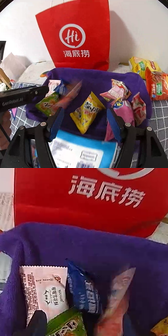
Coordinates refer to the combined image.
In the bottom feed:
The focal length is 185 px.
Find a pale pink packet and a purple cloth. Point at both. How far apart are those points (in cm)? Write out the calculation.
Pale pink packet: at (44, 287), depth: about 18.7 cm
Purple cloth: at (105, 256), depth: about 24.8 cm
Gap in the image plane: about 7.8 cm
Depth gap = 24.8 - 18.7 = 6.1 cm
Straight-line distance = sqrt(gap in the image plane^2 + depth gap^2) = sqrt(7.8^2 + 6.1^2) = 9.9 cm
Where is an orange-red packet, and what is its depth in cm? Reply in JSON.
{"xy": [112, 314], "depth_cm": 19.0}
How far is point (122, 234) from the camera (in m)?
0.253
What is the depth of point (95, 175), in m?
0.189
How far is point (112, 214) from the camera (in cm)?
24.1
